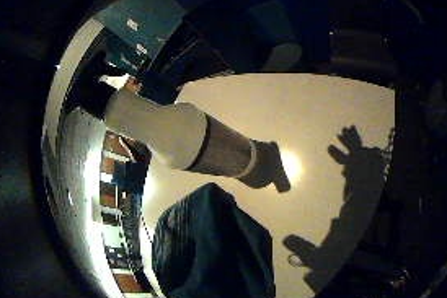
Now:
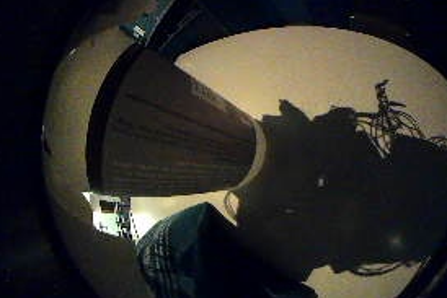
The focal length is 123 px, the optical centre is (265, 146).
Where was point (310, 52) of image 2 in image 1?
[265, 96]
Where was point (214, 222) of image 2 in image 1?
[215, 189]
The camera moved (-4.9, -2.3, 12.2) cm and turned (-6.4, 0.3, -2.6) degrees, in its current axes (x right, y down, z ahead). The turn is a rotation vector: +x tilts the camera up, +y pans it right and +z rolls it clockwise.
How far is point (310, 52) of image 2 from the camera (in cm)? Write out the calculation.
In image 1: (265, 96)
Lens distortion: too large to triangulate
Estimated depth ≈ 12.0 cm
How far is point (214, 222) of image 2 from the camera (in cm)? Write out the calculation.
In image 1: (215, 189)
Lens distortion: too large to triangulate
Estimated depth ≈ 10.6 cm
